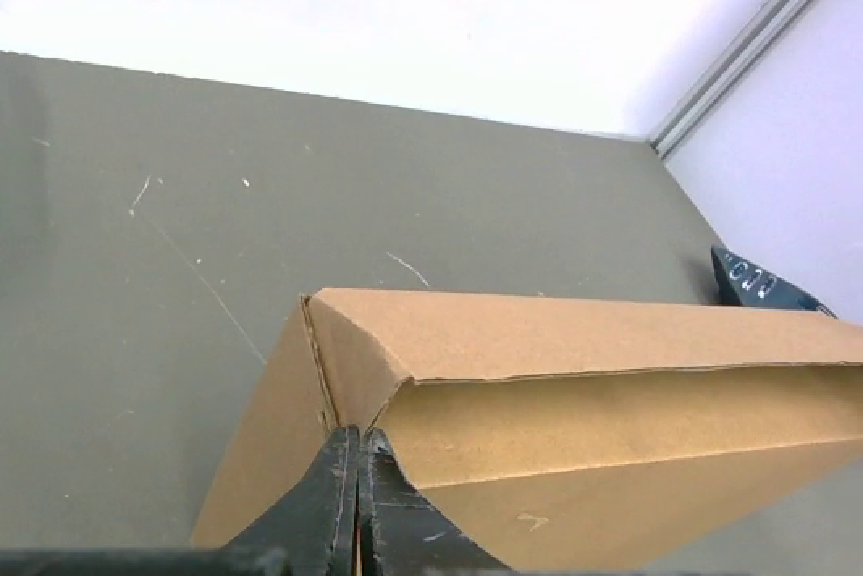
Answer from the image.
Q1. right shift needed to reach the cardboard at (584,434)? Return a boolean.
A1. True

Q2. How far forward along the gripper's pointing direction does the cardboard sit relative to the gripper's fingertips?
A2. 2.5 cm

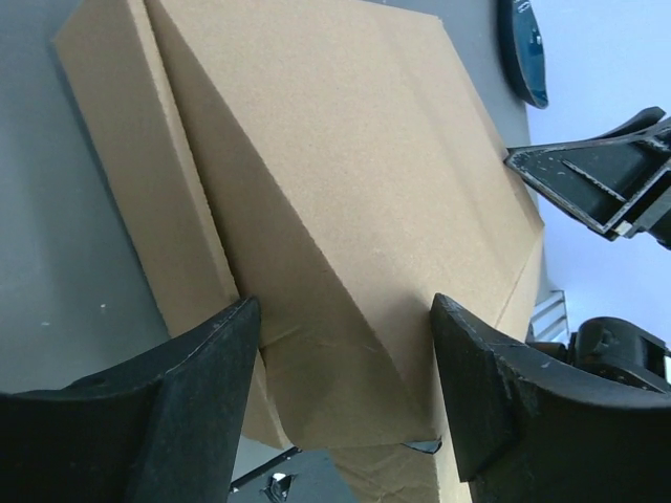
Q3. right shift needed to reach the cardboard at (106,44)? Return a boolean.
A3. False

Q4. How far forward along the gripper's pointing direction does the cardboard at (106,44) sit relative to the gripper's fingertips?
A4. 5.7 cm

